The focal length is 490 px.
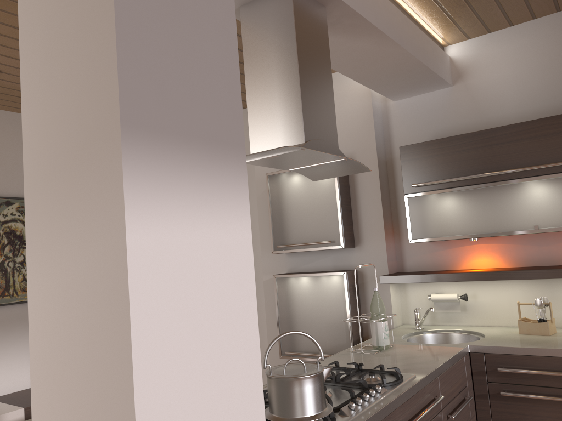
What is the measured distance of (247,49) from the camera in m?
1.89

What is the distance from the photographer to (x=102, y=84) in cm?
104

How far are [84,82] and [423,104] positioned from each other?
2.60m

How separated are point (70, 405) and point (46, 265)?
0.33 m

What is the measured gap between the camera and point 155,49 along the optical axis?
110 cm

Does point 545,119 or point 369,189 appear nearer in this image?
point 545,119

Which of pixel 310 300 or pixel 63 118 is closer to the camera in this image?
pixel 63 118

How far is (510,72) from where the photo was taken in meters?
2.93

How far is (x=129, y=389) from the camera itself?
963mm

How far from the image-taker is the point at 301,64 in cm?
177

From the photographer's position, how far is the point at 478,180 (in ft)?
8.94

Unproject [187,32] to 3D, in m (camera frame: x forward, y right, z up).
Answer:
(1.19, -0.23, 0.44)

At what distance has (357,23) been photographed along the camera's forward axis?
2141mm

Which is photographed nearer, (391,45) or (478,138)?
(391,45)

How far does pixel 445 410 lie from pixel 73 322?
1693 mm

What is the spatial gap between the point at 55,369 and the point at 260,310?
2.93 meters

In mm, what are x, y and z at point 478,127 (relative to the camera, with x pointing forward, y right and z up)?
(3032, 1229, 518)

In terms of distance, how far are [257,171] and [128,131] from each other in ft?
9.36

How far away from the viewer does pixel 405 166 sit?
297 cm

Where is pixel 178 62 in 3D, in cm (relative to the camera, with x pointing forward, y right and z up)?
(116, -24, 35)

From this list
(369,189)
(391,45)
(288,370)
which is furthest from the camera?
(369,189)

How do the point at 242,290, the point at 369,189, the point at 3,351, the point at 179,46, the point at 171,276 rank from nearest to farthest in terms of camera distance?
the point at 171,276, the point at 179,46, the point at 242,290, the point at 369,189, the point at 3,351

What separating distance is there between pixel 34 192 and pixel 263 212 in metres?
2.66
